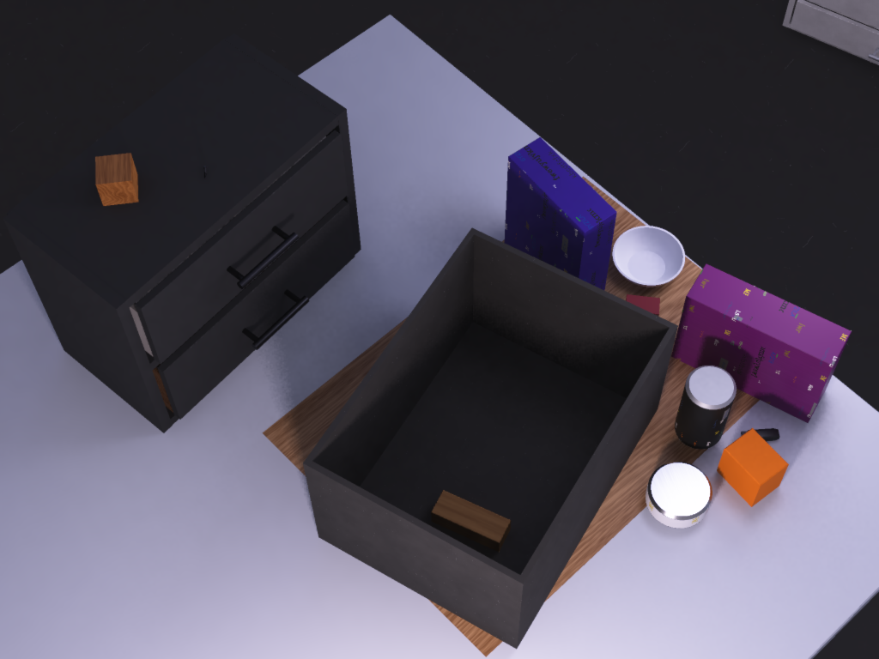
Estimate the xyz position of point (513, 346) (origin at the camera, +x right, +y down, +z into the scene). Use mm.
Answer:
(106, 24, 2033)

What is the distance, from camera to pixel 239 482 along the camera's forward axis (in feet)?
6.330

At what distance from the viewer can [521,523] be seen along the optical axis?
1889 millimetres

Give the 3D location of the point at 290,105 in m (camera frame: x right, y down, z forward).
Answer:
(-0.194, -0.292, 1.862)

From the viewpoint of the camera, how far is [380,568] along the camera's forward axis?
1846 millimetres

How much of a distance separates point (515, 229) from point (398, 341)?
357mm

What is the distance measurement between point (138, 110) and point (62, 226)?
0.200 metres

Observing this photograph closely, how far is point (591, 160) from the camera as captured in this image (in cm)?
334.0

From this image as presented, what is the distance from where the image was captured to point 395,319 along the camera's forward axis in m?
2.063

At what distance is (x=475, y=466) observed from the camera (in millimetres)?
1934

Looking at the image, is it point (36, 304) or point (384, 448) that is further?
point (36, 304)

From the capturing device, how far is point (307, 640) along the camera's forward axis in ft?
5.944

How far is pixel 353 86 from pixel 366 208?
0.247 meters

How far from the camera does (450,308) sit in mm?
1925

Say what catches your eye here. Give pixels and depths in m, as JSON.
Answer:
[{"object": "box", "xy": [759, 341], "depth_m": 1.879}, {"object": "bowl", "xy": [648, 256], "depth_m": 2.111}]

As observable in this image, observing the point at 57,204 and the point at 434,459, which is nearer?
the point at 57,204

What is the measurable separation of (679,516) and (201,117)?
2.656 ft

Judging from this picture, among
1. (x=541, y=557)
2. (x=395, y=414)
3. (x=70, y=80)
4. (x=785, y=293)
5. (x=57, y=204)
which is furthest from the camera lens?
(x=70, y=80)
